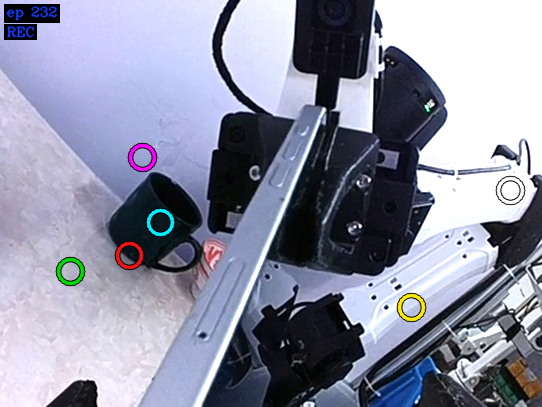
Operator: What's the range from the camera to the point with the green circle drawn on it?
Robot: Approximately 16.0 inches.
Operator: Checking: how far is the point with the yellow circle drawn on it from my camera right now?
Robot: Approximately 19.2 inches.
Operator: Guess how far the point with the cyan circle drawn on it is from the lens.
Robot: Approximately 19.3 inches.
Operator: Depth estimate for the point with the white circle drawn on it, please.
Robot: Approximately 16.2 inches.
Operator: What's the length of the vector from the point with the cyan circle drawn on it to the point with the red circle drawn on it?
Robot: Approximately 2.5 inches.
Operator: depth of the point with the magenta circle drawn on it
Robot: Approximately 25.9 inches.
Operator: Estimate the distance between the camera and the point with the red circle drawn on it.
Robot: Approximately 20.1 inches.
